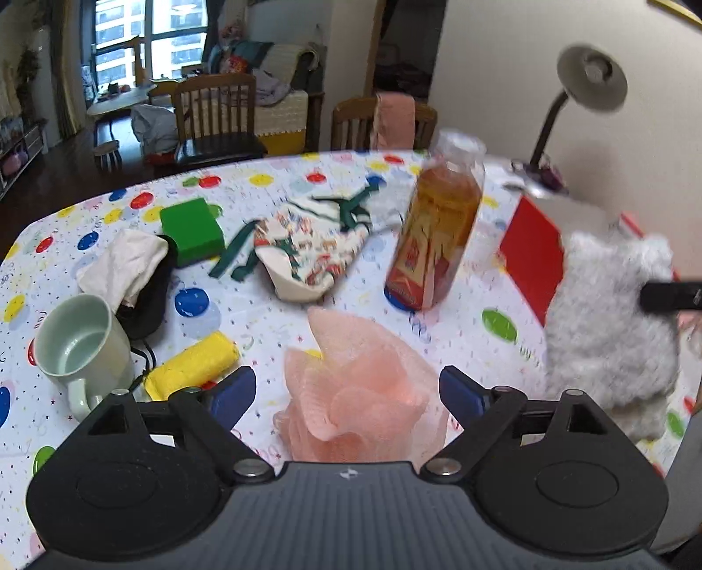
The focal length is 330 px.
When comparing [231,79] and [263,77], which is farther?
[263,77]

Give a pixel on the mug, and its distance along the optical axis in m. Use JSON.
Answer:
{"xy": [83, 347], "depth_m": 0.232}

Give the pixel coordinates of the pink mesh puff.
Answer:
[360,390]

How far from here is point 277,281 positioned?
31.6 centimetres

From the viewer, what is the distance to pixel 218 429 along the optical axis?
7.0cm

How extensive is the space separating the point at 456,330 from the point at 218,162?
1335mm

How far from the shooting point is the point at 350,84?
6.029 ft

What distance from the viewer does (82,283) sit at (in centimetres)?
27.0

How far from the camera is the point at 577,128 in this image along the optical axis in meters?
0.633

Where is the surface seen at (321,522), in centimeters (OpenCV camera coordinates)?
(-0.4, 3.6, 4.2)

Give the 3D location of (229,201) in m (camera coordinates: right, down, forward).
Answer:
(-0.179, -0.136, 0.464)

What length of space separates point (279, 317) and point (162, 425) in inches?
9.80

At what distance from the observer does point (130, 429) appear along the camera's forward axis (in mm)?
61

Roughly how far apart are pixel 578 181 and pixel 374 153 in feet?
1.873

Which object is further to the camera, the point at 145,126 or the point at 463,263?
the point at 145,126

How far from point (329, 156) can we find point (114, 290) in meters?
0.481

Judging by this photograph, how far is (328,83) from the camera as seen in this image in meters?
1.770

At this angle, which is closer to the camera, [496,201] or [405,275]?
[405,275]

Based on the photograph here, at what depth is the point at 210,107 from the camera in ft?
4.666
